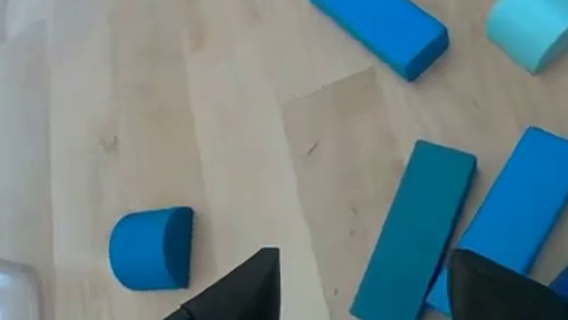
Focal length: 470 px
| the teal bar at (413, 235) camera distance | 0.171 m. |
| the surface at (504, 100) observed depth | 0.187 m. |
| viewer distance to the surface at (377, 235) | 0.190 m. |
